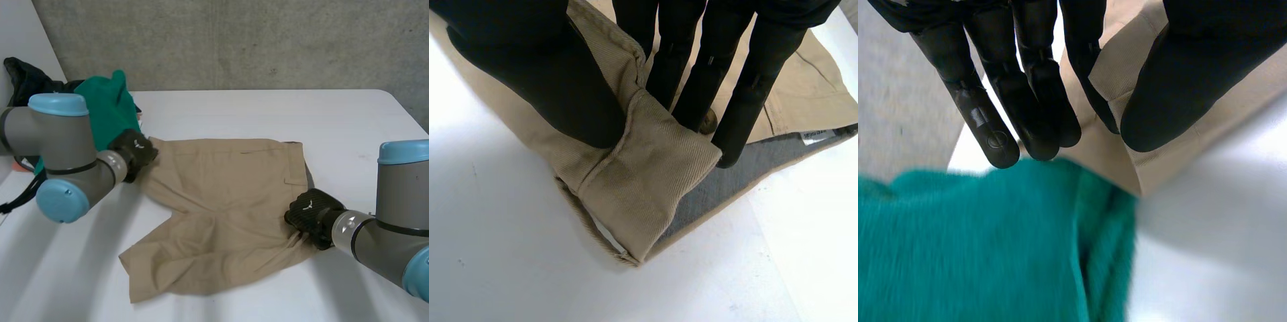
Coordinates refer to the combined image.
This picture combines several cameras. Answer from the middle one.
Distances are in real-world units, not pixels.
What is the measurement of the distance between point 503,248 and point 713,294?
0.402ft

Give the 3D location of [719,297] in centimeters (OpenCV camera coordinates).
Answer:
(4.8, 8.6, 16.1)

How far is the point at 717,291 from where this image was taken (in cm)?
16.2

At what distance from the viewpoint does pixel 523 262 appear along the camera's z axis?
13.2cm

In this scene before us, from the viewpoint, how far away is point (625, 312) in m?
0.139

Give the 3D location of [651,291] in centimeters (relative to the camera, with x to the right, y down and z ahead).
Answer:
(0.6, 7.5, 14.8)

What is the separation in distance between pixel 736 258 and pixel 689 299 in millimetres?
42

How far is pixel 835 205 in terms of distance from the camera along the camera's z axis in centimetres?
23.5

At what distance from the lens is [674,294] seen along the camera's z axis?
0.500 ft

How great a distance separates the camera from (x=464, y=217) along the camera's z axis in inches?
5.08

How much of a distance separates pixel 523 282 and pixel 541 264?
11mm

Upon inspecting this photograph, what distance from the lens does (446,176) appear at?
0.132 metres

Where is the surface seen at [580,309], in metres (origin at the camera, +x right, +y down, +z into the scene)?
(-0.031, 0.076, 0.133)

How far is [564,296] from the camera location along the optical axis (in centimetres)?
13.3

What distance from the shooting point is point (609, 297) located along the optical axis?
13.9 centimetres
